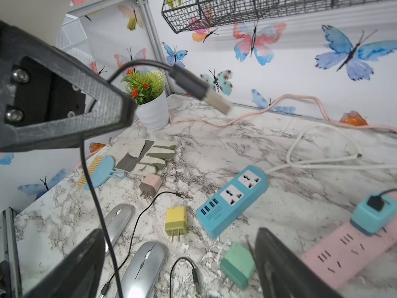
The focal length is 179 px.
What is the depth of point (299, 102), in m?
0.502
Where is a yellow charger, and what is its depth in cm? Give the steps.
Location: (175, 219)
Edges: (164, 223), (187, 223)
Span in the image = 187 - 164 = 23 px
Physical span: about 4.5 cm
Distance = focal length * physical span / span in the image = 179 * 4.5 / 23 = 35.0 cm
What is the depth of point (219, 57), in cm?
60.6
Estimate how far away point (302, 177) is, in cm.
36.5
